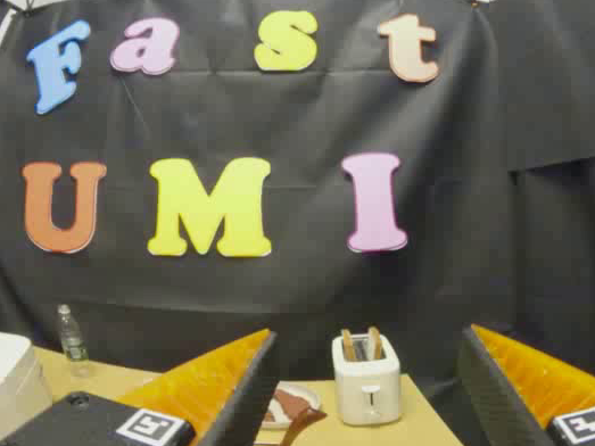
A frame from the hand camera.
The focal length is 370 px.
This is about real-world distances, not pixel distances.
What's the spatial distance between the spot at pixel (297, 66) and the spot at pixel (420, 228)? Estimated: 65.3 centimeters.
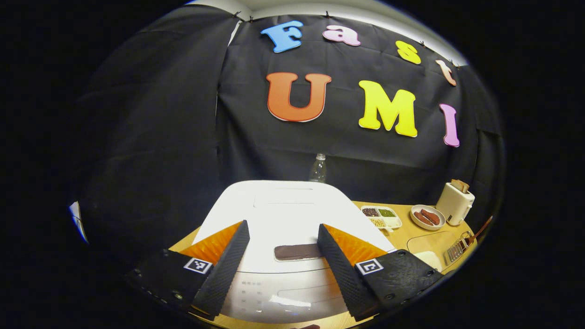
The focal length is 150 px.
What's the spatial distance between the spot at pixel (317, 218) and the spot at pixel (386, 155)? Estimated: 64.3 centimeters.
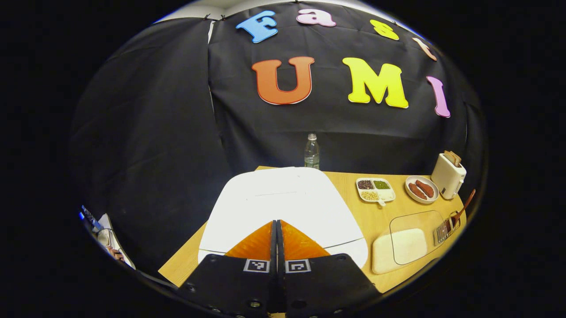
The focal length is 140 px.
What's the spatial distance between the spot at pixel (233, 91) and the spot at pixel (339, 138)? Estimated: 63.7 centimeters.
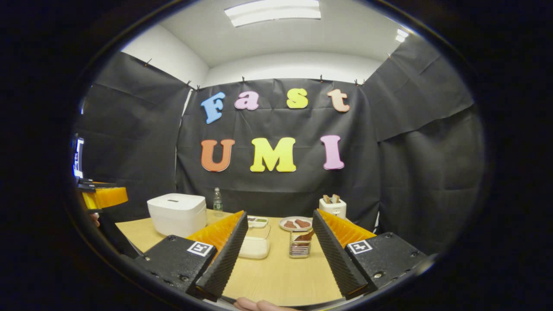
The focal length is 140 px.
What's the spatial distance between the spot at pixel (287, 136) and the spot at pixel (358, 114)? Estimated: 70.1 centimeters.
